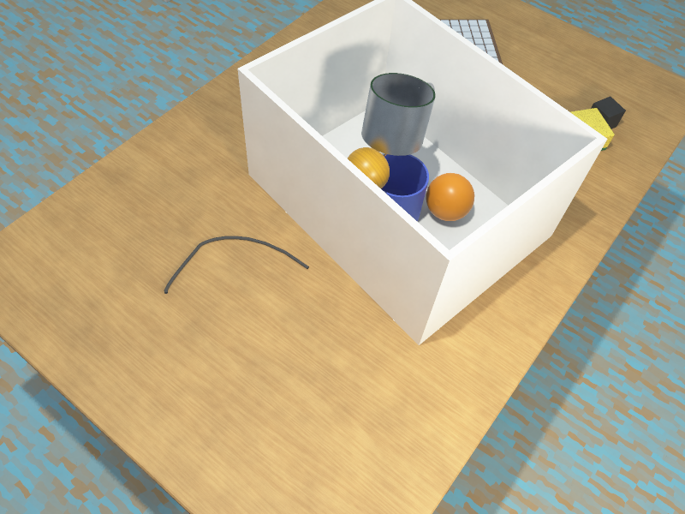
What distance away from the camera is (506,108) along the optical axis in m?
0.913

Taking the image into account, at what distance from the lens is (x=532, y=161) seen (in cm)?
93.1

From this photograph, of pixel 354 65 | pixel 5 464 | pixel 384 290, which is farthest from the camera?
pixel 5 464

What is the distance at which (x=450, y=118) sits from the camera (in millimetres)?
1021

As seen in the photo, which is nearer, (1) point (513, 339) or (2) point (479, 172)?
(1) point (513, 339)

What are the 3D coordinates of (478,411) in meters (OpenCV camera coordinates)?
(0.181, 0.206, 0.836)

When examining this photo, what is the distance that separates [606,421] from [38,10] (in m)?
2.235

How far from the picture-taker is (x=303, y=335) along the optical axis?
0.883 metres

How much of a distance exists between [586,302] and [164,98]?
1.416 metres

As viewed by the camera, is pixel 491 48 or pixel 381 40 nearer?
pixel 381 40

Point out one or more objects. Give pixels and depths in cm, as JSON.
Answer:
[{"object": "mug", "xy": [396, 120], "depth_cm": 84.0}]

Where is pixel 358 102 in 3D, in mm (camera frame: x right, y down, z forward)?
(28, -270, 1095)

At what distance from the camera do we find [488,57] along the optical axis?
89.4cm

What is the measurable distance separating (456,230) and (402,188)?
0.112 m

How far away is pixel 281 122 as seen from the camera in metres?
0.840

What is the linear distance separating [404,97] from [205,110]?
0.391 metres

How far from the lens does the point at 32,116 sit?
1937 millimetres

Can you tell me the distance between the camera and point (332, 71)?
98.5 cm
